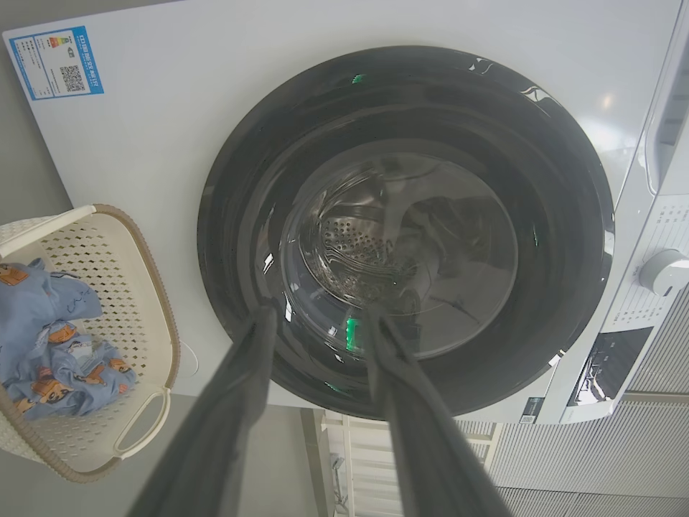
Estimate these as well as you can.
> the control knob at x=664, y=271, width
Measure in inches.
2.2 in
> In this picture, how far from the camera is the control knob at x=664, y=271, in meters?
0.399 m
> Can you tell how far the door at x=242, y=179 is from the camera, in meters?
0.390 m
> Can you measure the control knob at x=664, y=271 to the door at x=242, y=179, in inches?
19.7 in
